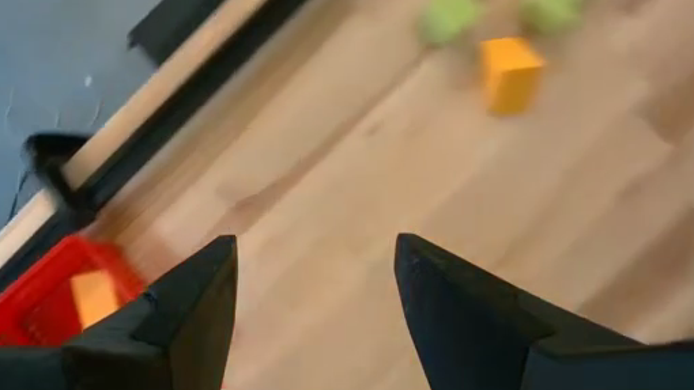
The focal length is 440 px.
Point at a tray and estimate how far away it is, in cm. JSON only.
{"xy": [49, 306], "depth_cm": 35.4}
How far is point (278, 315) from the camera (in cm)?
34.7
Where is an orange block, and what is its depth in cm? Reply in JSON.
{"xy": [510, 72], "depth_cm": 30.8}
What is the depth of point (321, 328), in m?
0.346
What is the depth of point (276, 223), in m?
0.343
